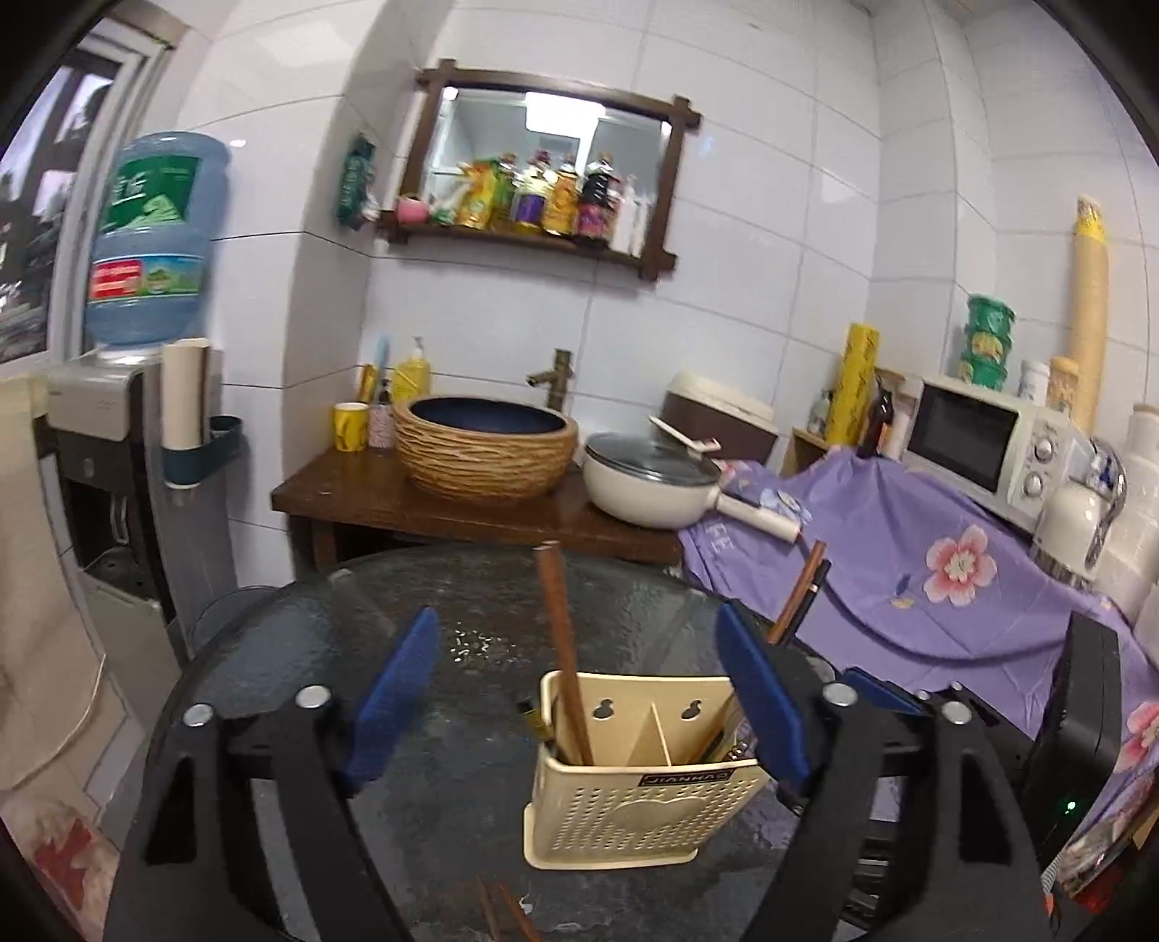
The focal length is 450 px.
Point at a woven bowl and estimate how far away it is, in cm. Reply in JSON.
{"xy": [469, 449], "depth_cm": 74.2}
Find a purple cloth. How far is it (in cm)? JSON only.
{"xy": [895, 527], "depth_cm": 78.4}
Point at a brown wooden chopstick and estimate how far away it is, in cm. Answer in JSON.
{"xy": [549, 561], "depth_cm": 22.6}
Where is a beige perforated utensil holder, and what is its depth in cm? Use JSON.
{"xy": [634, 809], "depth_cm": 19.8}
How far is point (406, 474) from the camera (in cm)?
88.8
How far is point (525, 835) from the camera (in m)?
0.257
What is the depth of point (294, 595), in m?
0.459
